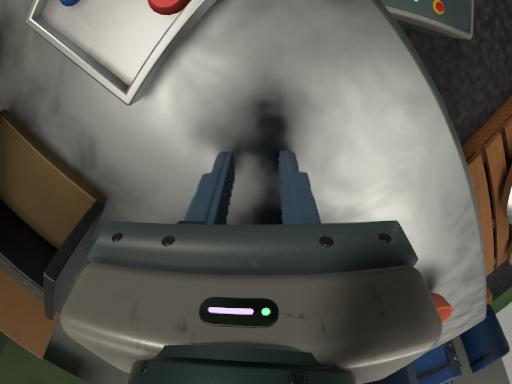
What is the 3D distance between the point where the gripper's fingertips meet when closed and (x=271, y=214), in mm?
47

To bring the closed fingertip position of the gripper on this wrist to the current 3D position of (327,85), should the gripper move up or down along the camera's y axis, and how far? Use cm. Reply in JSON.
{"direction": "up", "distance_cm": 4.5}

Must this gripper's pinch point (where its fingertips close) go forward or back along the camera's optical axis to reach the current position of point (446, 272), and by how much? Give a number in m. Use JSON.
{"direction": "forward", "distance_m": 0.080}

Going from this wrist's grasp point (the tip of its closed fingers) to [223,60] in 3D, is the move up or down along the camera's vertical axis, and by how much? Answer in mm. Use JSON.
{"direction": "up", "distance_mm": 57}

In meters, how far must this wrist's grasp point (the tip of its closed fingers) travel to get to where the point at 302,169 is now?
0.032

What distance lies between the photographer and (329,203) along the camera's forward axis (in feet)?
0.592

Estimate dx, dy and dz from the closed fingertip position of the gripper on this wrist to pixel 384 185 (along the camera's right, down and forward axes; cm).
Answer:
(10.0, 1.4, 0.6)

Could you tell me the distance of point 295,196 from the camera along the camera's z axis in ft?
0.366

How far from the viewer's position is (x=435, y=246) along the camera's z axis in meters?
0.211

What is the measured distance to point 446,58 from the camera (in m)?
0.700

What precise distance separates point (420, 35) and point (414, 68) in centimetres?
97.5

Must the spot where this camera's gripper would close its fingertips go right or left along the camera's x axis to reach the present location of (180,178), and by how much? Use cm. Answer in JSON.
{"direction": "left", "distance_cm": 5.7}

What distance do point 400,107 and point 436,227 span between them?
0.142 meters

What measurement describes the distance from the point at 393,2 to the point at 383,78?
2.092 ft

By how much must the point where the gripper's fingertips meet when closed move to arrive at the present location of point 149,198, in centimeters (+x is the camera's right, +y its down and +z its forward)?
(-8.8, 2.5, 2.1)

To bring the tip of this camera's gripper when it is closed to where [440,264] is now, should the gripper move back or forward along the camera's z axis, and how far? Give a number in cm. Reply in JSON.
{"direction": "forward", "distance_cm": 6.8}

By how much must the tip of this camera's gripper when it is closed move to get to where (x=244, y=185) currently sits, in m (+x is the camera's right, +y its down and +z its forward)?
(-0.009, 0.015, 0.011)

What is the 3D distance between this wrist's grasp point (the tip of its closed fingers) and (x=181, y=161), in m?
0.053

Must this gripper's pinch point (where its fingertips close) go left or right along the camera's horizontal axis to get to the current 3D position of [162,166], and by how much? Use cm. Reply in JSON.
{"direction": "left", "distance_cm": 6.9}

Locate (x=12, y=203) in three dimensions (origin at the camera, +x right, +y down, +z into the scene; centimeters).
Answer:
(-29.5, 1.4, 18.2)
